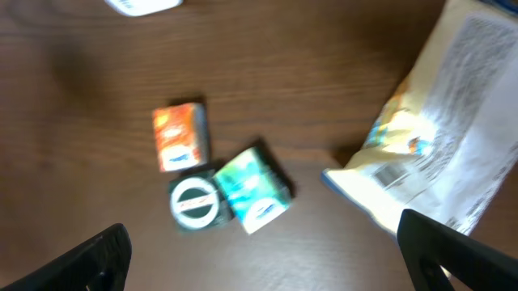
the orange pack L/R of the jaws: left
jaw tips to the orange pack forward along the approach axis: 208 mm
